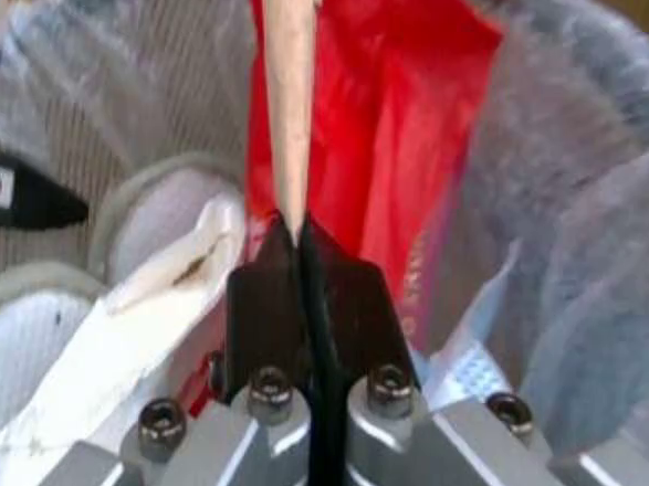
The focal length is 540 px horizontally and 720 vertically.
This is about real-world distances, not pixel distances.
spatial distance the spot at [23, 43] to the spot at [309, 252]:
4 in
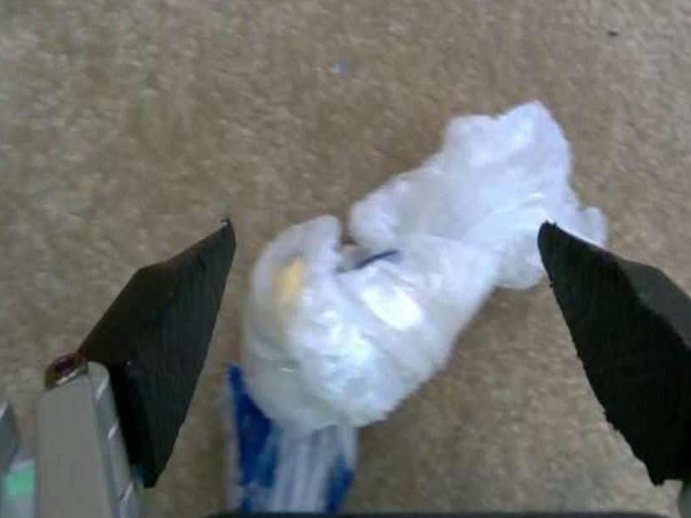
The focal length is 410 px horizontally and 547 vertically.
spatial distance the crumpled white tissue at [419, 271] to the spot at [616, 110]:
5 in
